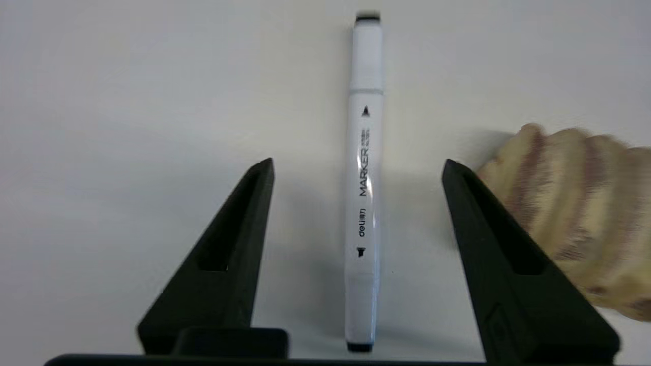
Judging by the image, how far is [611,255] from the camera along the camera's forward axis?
10.9cm

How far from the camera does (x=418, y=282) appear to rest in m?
0.15

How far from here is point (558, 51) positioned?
16.2 centimetres

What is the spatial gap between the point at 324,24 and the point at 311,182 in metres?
0.09

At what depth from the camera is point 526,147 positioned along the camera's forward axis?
127 mm

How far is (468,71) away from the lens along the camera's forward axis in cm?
16.4

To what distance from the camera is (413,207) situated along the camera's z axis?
0.16m

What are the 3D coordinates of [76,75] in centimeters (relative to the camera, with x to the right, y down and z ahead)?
(-13.9, -6.0, 18.1)

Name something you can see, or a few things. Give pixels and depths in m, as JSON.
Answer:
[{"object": "black marker", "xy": [363, 183], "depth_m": 0.151}]

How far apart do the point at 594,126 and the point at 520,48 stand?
0.05 m

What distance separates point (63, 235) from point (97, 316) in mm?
45

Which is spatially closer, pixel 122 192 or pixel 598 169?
pixel 598 169

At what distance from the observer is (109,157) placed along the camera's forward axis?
17.2 centimetres

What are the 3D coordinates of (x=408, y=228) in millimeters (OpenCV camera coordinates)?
(38, 21, 155)

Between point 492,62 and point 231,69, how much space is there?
134mm

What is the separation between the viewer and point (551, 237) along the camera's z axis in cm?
11.5

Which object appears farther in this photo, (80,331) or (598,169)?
(80,331)
